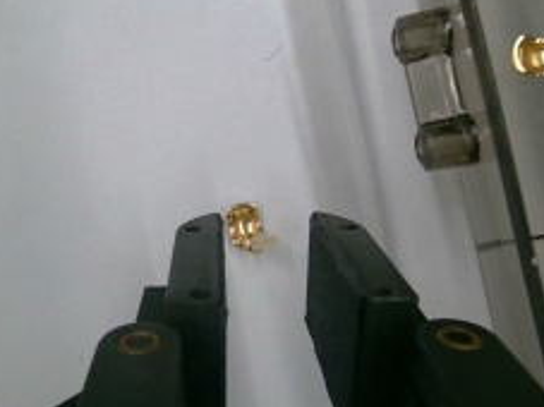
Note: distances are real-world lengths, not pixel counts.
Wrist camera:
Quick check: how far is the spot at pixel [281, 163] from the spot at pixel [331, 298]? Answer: About 3.1 inches apart.
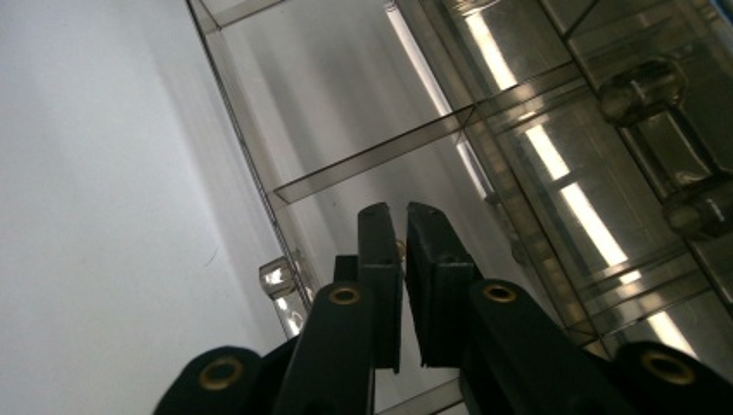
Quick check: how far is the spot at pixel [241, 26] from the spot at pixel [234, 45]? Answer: About 0.4 inches apart.
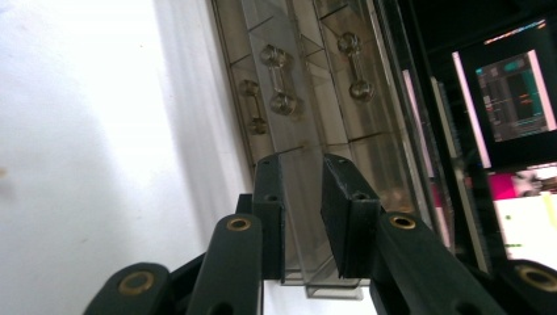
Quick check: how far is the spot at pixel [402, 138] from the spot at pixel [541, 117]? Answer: About 53.4 inches apart.
